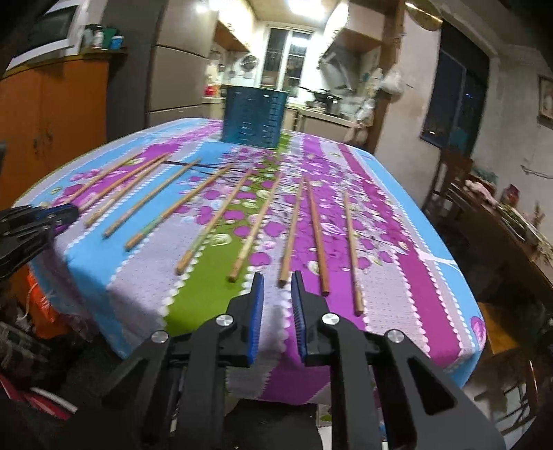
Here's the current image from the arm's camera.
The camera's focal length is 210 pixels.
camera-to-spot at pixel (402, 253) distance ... 9.0 inches
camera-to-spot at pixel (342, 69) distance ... 71.5 inches
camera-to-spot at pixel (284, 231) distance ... 8.9 inches
